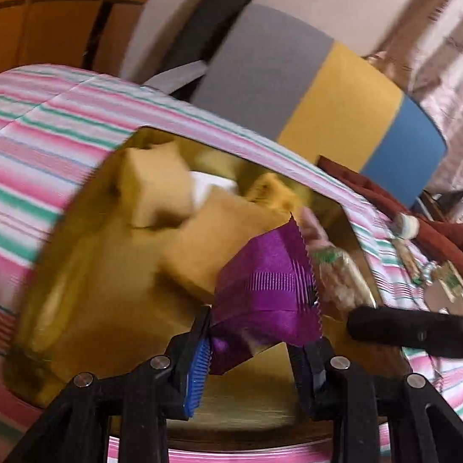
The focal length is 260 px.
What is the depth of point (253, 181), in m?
0.307
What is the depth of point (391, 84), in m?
0.845
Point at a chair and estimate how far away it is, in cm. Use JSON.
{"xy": [322, 104], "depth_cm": 87.9}
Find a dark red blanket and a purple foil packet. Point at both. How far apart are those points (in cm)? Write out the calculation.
Dark red blanket: at (436, 235), depth ≈ 54.0 cm
Purple foil packet: at (267, 290), depth ≈ 9.3 cm
Gap across the image ≈ 47.6 cm
Depth gap = 54.0 - 9.3 = 44.7 cm
Total distance = sqrt(gap across the image^2 + depth gap^2) = sqrt(47.6^2 + 44.7^2) = 65.3 cm
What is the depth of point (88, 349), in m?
0.134
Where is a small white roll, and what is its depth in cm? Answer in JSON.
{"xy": [404, 225], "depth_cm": 49.5}
